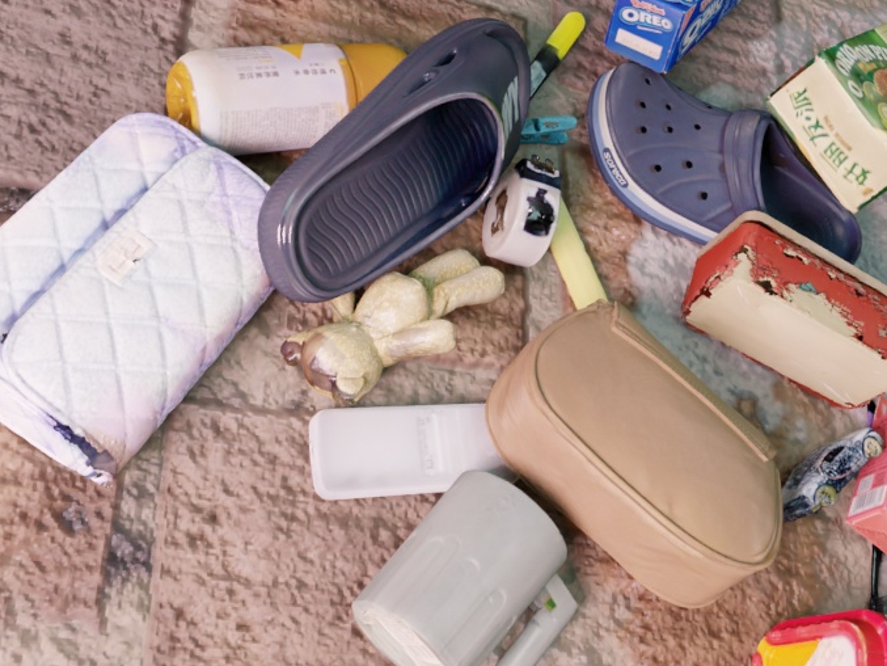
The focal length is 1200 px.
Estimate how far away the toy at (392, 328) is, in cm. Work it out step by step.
Opposite edges: (303, 376), (499, 270)
Actual span ≈ 14.3 cm
Span in pixels = √((499 - 303)² + (376 - 270)²) = 223 px
Distance from the camera = focal length × actual span / span in pixels = 1200 × 14.3 / 223 = 77.0 cm
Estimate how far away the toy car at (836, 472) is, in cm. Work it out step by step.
Opposite edges: (783, 515), (881, 435)
Actual span ≈ 9.3 cm
Span in pixels = √((881 - 783)² + (515 - 435)²) = 127 px
Distance from the camera = focal length × actual span / span in pixels = 1200 × 9.3 / 127 = 87.9 cm
